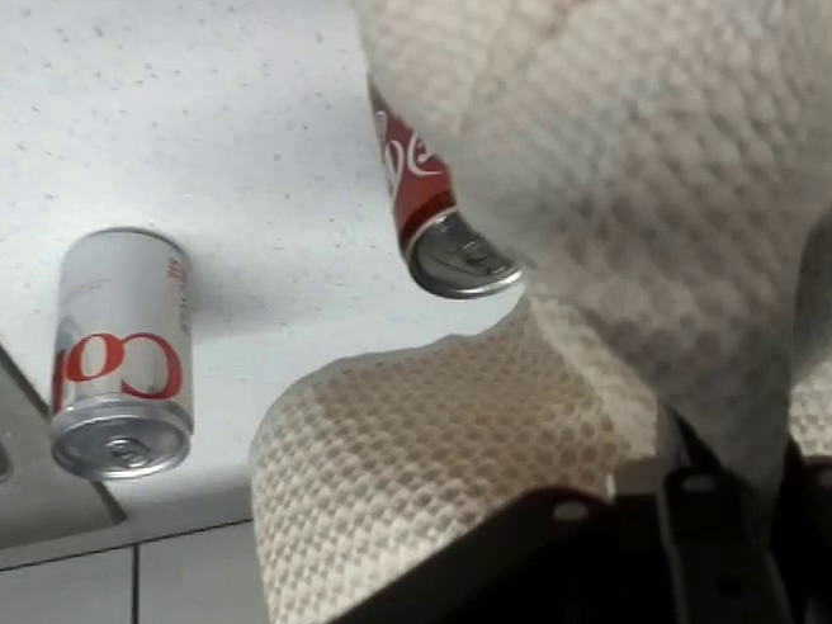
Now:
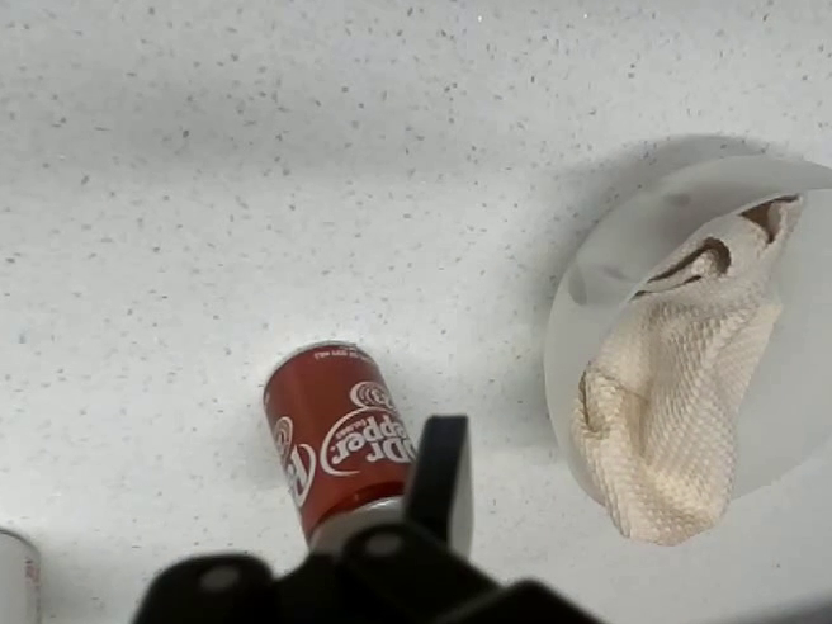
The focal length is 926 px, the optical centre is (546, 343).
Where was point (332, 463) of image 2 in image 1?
[418, 162]
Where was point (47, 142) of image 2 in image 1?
out of view
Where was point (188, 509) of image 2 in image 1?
[320, 211]
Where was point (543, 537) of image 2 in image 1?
hidden
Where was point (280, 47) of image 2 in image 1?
out of view
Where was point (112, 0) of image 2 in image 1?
out of view
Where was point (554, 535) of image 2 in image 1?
hidden
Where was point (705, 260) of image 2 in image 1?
out of view
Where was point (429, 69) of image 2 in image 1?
out of view
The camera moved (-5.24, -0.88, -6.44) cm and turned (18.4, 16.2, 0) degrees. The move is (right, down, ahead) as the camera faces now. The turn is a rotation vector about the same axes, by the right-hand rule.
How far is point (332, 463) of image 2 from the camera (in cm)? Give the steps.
In image 1: (418, 162)
Lens distortion: small
With the camera's turn undone = (418, 162) rotated by (-18.4, -16.2, 0) degrees = (133, 462)
Parallax in x = 133 − 332 = -199 px
Pixels from centre = 133 − 546 = -413 px
Depth = (focal length × move right − pixels from centre × move ahead) / parallax = (926 × (-5.24) − (-413) × (-6.44)) / (-199) = (-4852.24 − 2659.72) / (-199) = -7511.96 / (-199) = 37.7 cm
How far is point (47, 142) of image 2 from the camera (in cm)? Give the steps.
In image 1: out of view, so can't triangulate
Depth by eye ≈ 33.2 cm
